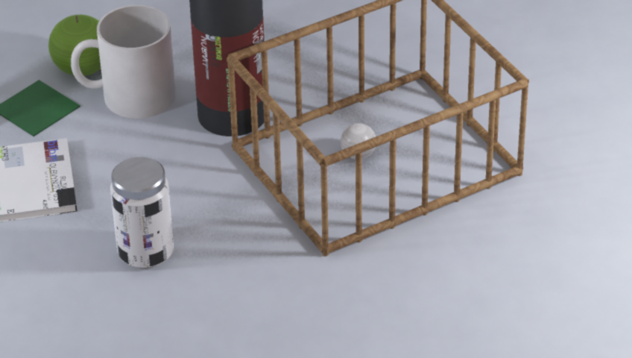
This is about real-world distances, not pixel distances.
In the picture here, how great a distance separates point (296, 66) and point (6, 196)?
15.16 inches

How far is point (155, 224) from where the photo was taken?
2301 millimetres

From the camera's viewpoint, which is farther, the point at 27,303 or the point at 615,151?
the point at 615,151

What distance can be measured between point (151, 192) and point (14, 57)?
46.7 centimetres

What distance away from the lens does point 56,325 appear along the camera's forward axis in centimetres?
227.9

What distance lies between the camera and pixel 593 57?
2628 millimetres

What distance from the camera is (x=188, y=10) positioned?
272.1 cm

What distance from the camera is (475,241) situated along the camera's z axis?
2.371 meters

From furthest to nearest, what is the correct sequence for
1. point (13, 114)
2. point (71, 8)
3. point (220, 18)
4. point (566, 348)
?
point (71, 8), point (13, 114), point (220, 18), point (566, 348)

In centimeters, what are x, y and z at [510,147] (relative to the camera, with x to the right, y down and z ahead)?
(24.0, -3.9, 249.7)

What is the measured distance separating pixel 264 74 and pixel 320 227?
204 mm

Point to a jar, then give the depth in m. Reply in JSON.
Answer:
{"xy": [141, 212], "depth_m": 2.282}

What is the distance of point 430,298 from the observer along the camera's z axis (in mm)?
2301

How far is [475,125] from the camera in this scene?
2.511 metres

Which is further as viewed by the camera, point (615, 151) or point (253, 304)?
point (615, 151)

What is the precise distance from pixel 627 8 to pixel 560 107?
0.762ft

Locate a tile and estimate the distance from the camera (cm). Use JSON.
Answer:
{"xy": [36, 107], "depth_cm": 256.6}

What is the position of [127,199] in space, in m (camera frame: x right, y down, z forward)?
(-0.213, 0.023, 2.277)

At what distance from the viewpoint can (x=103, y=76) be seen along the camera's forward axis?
2537 mm
